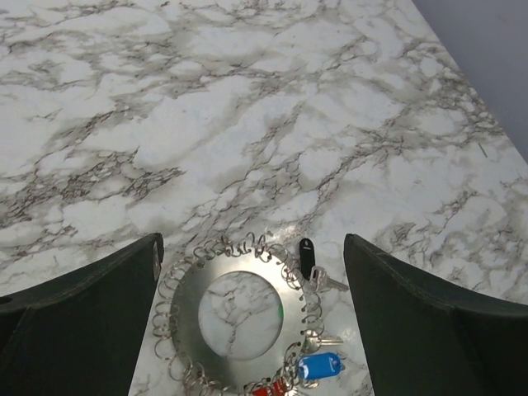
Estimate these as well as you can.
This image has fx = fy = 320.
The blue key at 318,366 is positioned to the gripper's right.
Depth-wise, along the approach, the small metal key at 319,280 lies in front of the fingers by eight centimetres.
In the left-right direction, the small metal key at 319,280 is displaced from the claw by seven centimetres to the right.
